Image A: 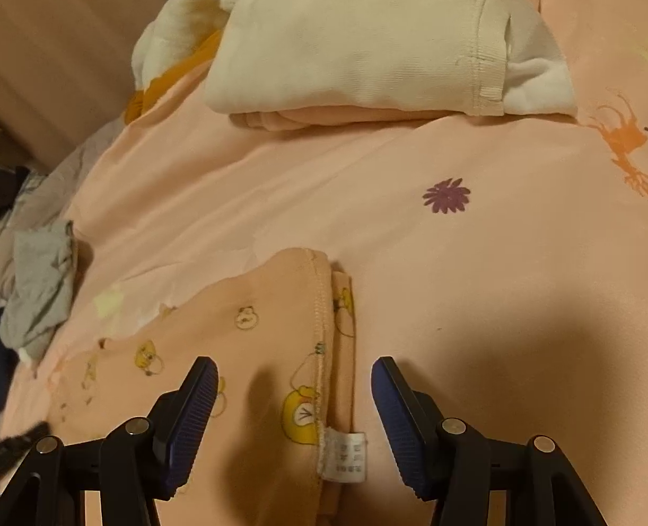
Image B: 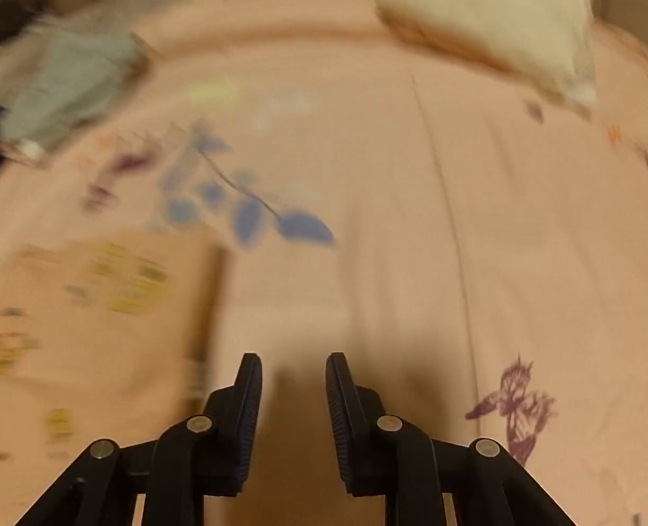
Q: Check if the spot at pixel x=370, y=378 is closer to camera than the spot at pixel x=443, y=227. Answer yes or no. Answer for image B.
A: Yes.
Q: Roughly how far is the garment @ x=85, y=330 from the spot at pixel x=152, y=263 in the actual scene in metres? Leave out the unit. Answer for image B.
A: 0.060
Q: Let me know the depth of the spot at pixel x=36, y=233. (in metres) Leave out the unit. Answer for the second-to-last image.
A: 0.438
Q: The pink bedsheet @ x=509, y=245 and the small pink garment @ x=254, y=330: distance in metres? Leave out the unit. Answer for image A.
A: 0.125
